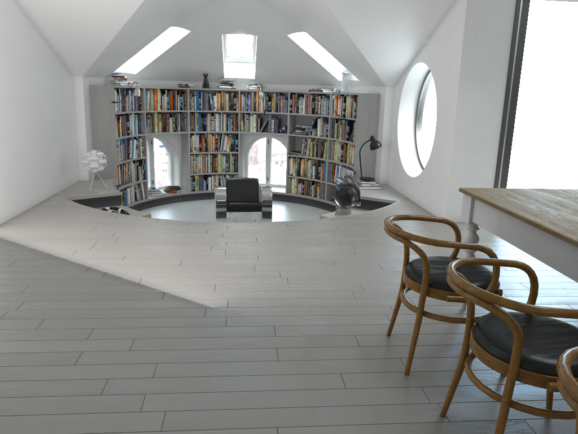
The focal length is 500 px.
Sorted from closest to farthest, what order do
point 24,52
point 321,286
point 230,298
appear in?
point 230,298 < point 321,286 < point 24,52

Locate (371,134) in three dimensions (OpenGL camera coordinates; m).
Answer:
(1.28, 1.05, -7.81)

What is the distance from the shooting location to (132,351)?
2.64 meters

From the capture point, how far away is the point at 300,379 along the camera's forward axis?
244cm

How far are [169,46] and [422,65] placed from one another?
13.1 ft

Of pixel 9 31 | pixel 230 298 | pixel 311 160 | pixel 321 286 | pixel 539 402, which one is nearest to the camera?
pixel 539 402

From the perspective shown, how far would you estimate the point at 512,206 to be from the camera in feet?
8.81

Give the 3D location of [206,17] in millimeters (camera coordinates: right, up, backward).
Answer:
(-1257, 2805, -7605)

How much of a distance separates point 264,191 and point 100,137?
258cm

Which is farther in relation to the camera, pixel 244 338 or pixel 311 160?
pixel 311 160

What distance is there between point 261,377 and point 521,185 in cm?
684

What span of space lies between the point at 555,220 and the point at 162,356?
2078mm

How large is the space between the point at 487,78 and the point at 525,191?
8.21ft

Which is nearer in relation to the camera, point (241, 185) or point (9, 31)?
point (9, 31)

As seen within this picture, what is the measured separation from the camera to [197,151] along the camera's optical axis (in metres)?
9.22

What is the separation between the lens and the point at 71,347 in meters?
2.67

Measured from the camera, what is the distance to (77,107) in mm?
7065

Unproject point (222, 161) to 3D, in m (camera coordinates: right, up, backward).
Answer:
(-1.26, 0.77, -9.46)

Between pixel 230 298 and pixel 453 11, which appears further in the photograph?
pixel 453 11

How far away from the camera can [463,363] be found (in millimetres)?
2089

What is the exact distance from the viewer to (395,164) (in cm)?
731

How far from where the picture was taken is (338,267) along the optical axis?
401cm

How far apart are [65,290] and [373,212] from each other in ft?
11.7
